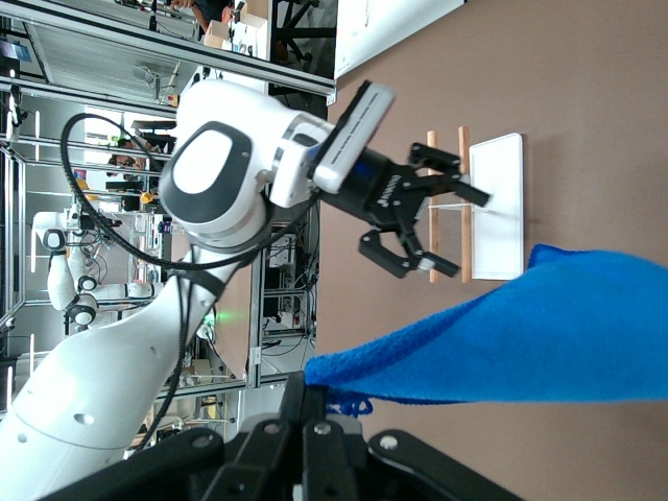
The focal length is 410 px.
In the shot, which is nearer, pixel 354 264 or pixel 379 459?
pixel 379 459

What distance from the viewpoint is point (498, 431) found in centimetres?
69.7

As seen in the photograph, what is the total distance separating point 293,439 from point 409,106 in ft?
2.987

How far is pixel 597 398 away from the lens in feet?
0.558

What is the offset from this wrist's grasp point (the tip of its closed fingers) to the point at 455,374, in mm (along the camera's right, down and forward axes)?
(59, -10, 1)

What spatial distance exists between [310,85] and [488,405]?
97.3 centimetres

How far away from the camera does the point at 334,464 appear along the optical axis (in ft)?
0.319

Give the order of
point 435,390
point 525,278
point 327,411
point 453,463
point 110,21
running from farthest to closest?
point 110,21 > point 525,278 > point 435,390 > point 327,411 > point 453,463

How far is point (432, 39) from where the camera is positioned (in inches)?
33.85

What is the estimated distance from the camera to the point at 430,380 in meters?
0.162

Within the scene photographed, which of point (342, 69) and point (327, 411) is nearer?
point (327, 411)

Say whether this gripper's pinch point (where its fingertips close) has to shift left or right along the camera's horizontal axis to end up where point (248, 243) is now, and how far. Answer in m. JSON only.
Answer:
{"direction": "left", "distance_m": 0.085}

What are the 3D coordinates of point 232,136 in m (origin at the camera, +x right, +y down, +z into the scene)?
(-0.100, -0.111, 0.387)

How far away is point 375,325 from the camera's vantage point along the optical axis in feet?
3.362

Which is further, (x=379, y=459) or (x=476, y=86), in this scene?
(x=476, y=86)

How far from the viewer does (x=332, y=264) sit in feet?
4.013

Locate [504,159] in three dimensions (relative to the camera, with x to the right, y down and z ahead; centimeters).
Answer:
(28.9, -16.0, 69.1)

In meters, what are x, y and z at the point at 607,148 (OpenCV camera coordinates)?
(0.376, -0.143, 0.554)

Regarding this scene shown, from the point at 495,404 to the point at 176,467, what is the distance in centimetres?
71.6

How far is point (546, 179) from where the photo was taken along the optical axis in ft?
2.072

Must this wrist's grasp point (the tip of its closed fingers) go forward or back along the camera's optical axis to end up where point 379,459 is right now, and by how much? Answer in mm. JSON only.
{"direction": "back", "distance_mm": 58}

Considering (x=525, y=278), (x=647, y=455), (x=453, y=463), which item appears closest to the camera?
(x=453, y=463)

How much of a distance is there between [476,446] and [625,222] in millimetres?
463

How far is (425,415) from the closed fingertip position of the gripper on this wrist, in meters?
0.776

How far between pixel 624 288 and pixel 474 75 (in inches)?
26.78

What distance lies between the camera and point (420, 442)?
4.41 inches

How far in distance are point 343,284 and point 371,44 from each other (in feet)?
2.149
